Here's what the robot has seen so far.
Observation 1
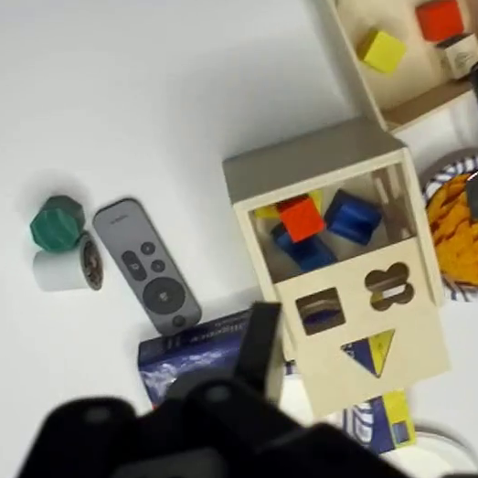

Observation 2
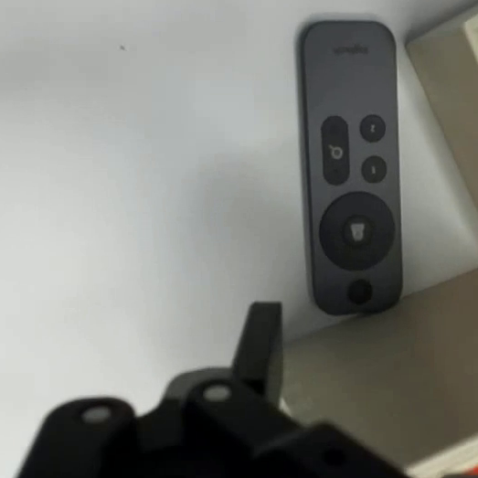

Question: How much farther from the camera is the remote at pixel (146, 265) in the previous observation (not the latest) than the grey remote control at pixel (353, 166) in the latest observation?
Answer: 30.9 centimeters.

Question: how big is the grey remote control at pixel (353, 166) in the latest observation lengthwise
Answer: 14.0 centimeters.

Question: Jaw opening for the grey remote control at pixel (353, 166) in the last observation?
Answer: 4.8 centimeters.

